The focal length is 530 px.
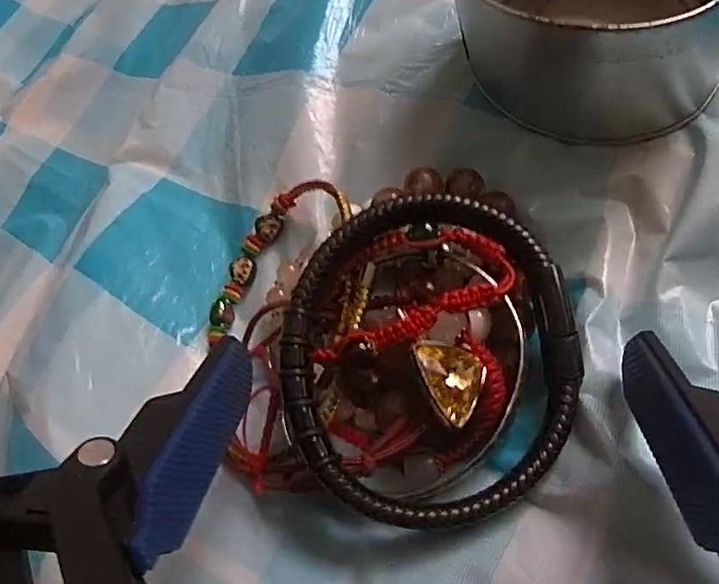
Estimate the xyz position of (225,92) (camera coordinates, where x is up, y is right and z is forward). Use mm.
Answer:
(83, -59, 212)

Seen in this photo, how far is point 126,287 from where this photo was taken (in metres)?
0.17

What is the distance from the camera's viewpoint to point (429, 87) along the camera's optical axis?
0.591 feet

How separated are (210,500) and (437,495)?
6.2 centimetres

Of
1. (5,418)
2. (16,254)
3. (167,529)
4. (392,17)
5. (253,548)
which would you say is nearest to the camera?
(167,529)

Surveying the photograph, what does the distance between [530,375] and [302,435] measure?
5.6 centimetres

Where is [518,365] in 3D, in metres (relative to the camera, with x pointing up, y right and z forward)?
(-0.018, 0.037, 0.121)

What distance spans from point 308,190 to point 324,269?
50 mm

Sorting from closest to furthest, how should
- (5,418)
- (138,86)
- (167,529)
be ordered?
(167,529) → (5,418) → (138,86)

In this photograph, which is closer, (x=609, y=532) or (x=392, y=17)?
(x=609, y=532)

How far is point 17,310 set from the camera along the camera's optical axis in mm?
203

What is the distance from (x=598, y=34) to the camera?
0.11m

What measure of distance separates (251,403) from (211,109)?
12.8 cm

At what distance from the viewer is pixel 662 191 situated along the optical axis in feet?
0.44

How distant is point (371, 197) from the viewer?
17.1cm

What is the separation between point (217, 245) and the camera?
18.4cm

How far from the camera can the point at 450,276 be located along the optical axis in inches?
5.16

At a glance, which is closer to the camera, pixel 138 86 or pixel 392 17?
pixel 392 17

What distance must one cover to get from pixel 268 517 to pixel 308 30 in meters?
0.18

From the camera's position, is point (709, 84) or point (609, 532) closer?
point (609, 532)

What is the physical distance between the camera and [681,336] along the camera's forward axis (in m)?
0.12

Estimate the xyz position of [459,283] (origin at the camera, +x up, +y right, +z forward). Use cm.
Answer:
(0.2, 2.4, 13.0)

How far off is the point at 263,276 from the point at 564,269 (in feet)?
0.31
